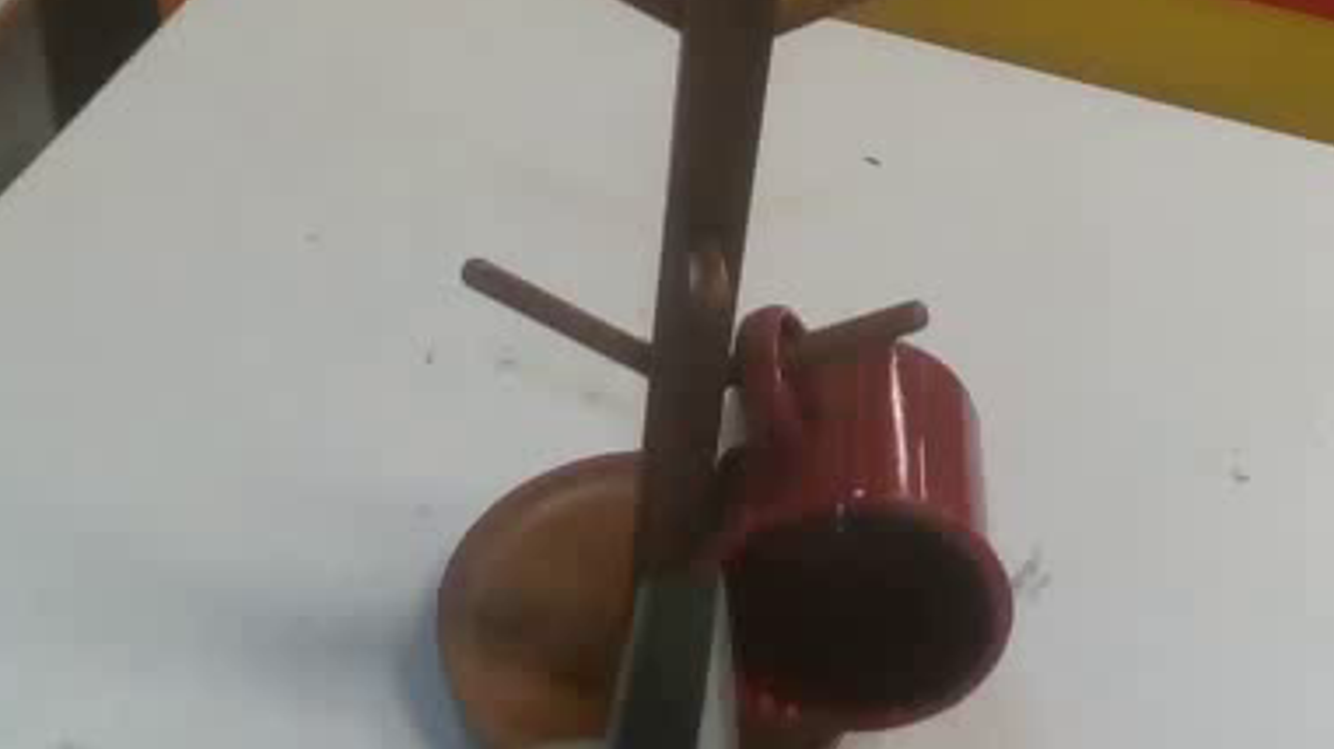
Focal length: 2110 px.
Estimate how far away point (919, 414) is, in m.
0.655
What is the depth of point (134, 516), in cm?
75.0
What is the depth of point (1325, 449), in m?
0.839
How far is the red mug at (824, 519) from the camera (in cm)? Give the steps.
Physical span ~ 7.8 cm
Opposite edges: (726, 519), (985, 519)
Span in the image = 985 - 726 = 259 px
Distance from the camera = focal length * physical span / span in the image = 2110 * 7.8 / 259 = 63.5 cm
